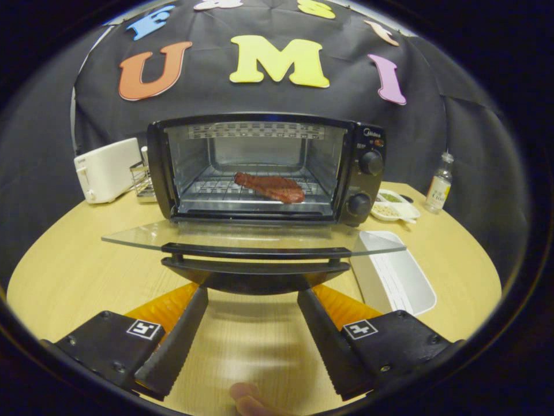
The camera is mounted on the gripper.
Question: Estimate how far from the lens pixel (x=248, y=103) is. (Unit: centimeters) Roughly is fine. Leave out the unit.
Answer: 52

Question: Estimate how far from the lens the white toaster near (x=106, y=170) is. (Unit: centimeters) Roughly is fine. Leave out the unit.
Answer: 31

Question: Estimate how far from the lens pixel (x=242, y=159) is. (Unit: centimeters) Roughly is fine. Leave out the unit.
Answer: 47

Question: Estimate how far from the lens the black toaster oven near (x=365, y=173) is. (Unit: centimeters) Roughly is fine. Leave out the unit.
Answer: 24

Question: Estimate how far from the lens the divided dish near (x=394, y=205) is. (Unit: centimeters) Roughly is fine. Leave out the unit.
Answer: 39

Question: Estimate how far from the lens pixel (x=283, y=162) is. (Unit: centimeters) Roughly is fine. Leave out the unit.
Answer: 48

